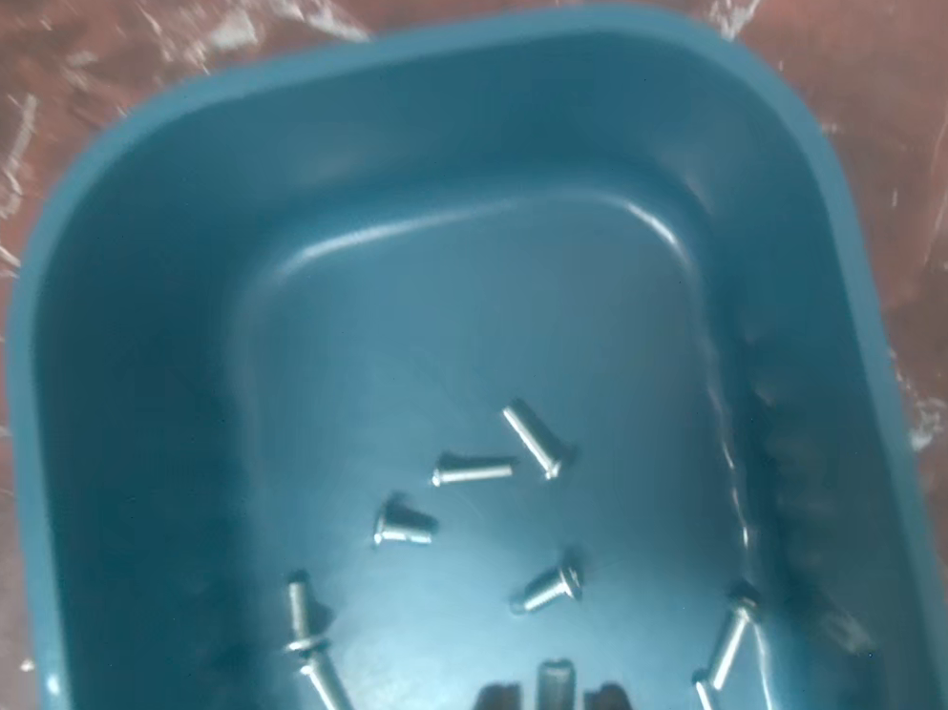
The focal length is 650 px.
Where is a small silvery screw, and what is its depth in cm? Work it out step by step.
Location: (520, 416)
Edge pixels: (512, 401), (560, 471)
Apparent span = sqrt((560 - 512)^2 + (471 - 401)^2) = 85 px
Actual span ≈ 2.3 cm
Distance = focal length * actual span / apparent span = 650 * 2.3 / 85 = 17.6 cm
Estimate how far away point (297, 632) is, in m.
0.176
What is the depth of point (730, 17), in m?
0.199
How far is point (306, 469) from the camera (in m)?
0.182
